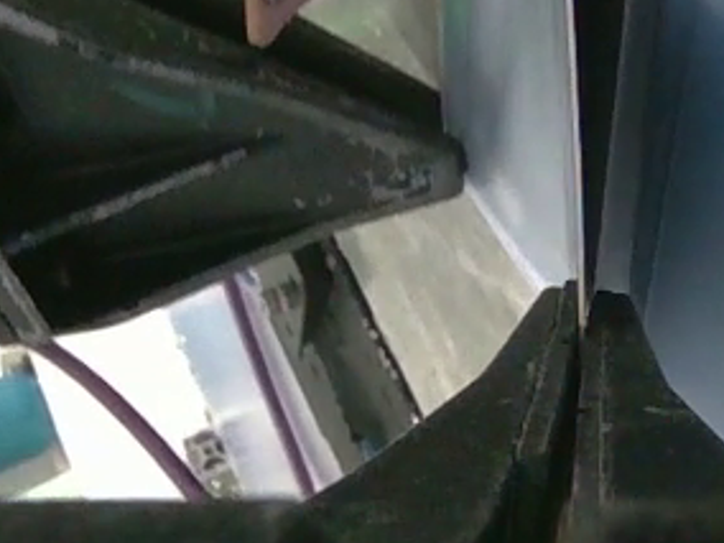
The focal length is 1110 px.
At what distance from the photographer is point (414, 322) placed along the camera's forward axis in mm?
321

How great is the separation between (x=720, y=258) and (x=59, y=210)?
0.116 metres

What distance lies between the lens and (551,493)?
8.4 cm

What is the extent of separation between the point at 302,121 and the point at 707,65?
8.1 cm

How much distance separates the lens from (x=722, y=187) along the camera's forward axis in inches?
5.50

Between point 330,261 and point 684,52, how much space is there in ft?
0.820

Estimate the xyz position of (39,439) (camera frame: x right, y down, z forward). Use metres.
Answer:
(-0.653, 0.347, 2.594)

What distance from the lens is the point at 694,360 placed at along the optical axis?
15.7cm

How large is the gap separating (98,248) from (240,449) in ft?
2.028

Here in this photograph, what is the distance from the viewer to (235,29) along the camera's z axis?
0.207m

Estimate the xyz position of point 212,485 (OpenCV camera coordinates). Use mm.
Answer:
(-102, 155, 872)

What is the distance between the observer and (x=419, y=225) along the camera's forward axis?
0.938ft

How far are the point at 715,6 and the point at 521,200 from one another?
70mm

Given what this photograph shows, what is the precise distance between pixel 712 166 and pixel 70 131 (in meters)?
0.112

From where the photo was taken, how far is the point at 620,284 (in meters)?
0.156

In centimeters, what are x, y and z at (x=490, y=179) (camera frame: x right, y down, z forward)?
(2.4, -1.7, 20.3)

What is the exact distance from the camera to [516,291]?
240 mm

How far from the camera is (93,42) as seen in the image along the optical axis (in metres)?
0.182
